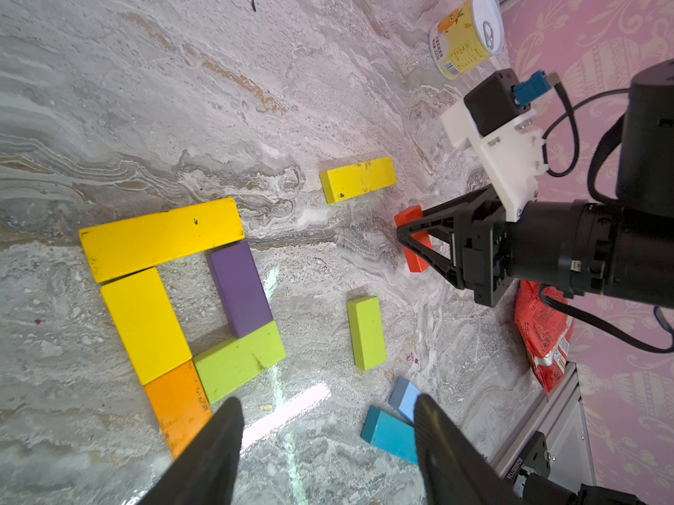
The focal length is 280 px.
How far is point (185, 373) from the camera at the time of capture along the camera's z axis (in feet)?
0.590

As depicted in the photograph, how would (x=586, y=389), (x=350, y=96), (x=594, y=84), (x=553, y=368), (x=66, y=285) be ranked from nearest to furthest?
1. (x=66, y=285)
2. (x=350, y=96)
3. (x=553, y=368)
4. (x=594, y=84)
5. (x=586, y=389)

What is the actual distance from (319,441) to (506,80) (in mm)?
308

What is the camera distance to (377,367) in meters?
0.296

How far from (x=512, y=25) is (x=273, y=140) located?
0.626 metres

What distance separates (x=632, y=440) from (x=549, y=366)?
13.78 inches

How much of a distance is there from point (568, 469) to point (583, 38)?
74.6 cm

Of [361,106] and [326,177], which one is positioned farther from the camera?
[361,106]

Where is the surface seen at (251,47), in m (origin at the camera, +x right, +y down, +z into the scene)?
(-0.073, -0.163, 0.236)

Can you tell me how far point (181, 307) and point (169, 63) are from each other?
16.3 centimetres

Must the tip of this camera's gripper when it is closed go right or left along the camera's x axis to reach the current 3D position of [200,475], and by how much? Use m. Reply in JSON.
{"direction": "left", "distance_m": 0.029}

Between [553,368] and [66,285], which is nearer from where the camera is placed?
[66,285]

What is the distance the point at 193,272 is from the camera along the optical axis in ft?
0.653

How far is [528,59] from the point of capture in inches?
22.37

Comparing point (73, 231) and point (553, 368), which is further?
point (553, 368)

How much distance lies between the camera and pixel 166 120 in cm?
19.4

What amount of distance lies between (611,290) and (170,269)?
284 millimetres

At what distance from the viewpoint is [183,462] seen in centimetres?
6.6

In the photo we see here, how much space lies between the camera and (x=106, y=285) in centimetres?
15.8

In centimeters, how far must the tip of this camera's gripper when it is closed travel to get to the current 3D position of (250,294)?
12.9

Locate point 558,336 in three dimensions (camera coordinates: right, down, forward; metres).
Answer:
(0.340, 0.121, 0.448)

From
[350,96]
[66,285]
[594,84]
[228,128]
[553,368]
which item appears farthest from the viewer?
[594,84]

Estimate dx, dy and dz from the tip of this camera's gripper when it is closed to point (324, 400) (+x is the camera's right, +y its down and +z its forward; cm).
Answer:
(-0.9, 7.6, 16.1)

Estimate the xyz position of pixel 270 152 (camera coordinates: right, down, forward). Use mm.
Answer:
(-58, -80, 240)

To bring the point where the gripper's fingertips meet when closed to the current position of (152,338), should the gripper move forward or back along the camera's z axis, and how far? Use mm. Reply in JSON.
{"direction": "forward", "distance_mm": 74}

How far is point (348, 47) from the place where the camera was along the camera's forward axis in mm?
300

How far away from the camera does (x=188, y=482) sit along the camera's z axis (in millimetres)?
62
